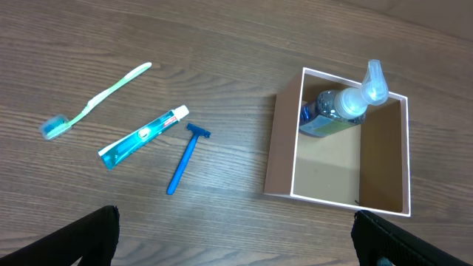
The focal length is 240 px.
How far the fingers are from the bottle near [335, 111]?
approx. 29.0 cm
How far does the hand have to reach forward to get level with the blue razor near [199, 131]?
approx. 28.0 cm
How much reach is still needed along the approach axis to get level with the white cap near [181, 111]?
approx. 28.6 cm
how far left-right is the blue razor near [199, 131] relative to the hand
6.0 cm left
For this frame, decide whether the end effector is aligned with the white cap near [181, 111] to within 5 cm. Reply YES or NO.
NO
